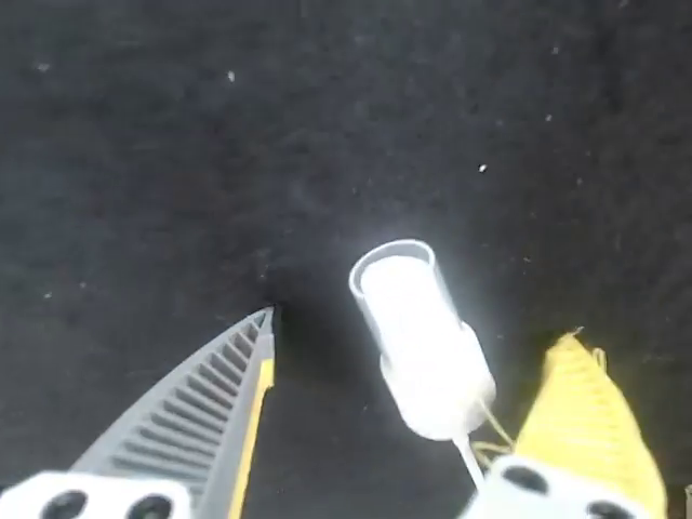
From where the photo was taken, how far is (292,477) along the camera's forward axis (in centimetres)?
18.0

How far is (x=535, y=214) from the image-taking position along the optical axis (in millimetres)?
111

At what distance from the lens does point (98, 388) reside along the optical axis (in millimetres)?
157

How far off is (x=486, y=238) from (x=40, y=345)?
0.130 m

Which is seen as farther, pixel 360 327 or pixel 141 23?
pixel 360 327

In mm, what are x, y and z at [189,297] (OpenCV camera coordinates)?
(-38, 12, 132)

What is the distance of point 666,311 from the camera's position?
0.124 metres

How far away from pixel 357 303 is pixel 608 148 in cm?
6.6

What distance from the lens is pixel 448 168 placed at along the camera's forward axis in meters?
0.105

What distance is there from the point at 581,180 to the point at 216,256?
86 mm

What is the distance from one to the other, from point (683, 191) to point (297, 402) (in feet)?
0.380

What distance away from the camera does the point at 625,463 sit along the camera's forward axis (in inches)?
3.22

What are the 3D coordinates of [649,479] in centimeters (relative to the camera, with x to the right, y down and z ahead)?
(5.1, 3.6, 7.8)

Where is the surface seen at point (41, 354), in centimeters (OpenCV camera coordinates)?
(-8.8, 3.1, 14.9)

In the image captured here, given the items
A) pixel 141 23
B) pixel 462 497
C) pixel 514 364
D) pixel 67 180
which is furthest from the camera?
pixel 462 497

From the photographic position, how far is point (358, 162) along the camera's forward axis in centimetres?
10.5

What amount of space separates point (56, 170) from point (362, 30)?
74mm

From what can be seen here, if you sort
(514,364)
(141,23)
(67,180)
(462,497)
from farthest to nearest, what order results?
(462,497)
(514,364)
(67,180)
(141,23)

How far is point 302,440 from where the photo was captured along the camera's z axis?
16.6 cm

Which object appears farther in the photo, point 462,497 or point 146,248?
point 462,497

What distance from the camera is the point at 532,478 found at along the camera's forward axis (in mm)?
75

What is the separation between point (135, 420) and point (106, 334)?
0.192 feet
